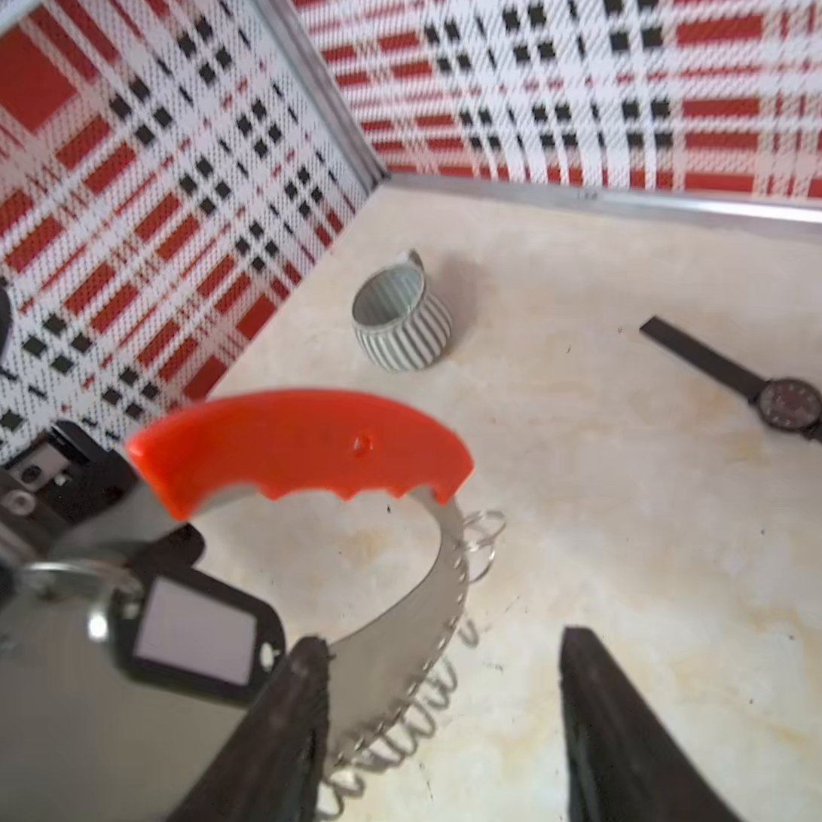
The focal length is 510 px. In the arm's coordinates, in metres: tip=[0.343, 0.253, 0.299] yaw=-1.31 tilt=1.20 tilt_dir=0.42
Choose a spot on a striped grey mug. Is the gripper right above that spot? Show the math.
Striped grey mug: at (401, 331)
Where the gripper would land: (629, 785)
Offset right in the picture ~ -0.123 m
Offset up in the picture ~ 0.332 m
Picture right, in the arm's axes = (cos(yaw), sin(yaw)) = (cos(-1.31), sin(-1.31)) = (0.258, -0.966)
Picture up, in the arm's axes = (-sin(yaw), cos(yaw)) = (0.966, 0.258)
Move = offset right * picture right + offset up * picture up = -0.123 * (0.258, -0.966) + 0.332 * (0.966, 0.258) = (0.289, 0.204) m
New position = tip + move = (0.343, 0.253) + (0.289, 0.204) = (0.632, 0.457) m
Length of the move = sqrt(0.289**2 + 0.204**2) = 0.354 m
Lined up (within 0.02 m)? 0.354 >= 0.02, so no
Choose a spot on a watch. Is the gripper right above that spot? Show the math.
Watch: at (788, 400)
Where the gripper would land: (629, 785)
Offset right in the picture ~ 0.164 m
Offset up in the picture ~ 0.204 m
Picture right, in the arm's axes = (cos(yaw), sin(yaw)) = (cos(-1.31), sin(-1.31)) = (0.258, -0.966)
Picture up, in the arm's axes = (-sin(yaw), cos(yaw)) = (0.966, 0.258)
Move = offset right * picture right + offset up * picture up = 0.164 * (0.258, -0.966) + 0.204 * (0.966, 0.258) = (0.239, -0.106) m
New position = tip + move = (0.343, 0.253) + (0.239, -0.106) = (0.582, 0.147) m
Length of the move = sqrt(0.239**2 + (-0.106)**2) = 0.261 m
Lined up (within 0.02 m)? 0.261 >= 0.02, so no
